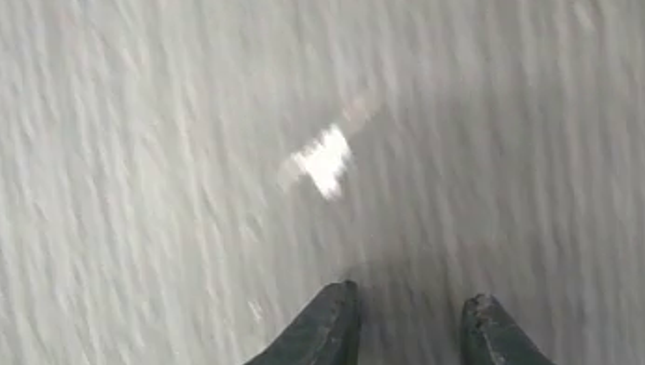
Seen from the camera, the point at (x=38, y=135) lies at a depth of 15.6 centimetres.
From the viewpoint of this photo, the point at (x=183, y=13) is 15.1 centimetres away.
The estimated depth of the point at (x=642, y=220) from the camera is 14.2 centimetres.
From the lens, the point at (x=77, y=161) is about 15.6 centimetres away.
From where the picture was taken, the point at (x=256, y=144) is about 15.1 centimetres away.
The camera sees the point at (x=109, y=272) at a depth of 15.7 centimetres.
